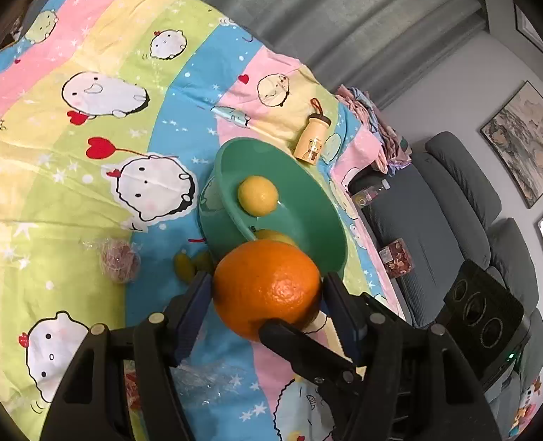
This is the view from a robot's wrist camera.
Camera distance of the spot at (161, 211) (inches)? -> 8.3in
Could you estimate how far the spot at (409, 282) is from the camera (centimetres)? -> 67.6cm
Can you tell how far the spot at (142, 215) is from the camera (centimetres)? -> 19.4cm
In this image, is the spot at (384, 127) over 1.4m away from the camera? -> No
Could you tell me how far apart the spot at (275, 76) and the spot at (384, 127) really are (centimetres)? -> 56.5cm
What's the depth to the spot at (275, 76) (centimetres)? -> 43.6cm
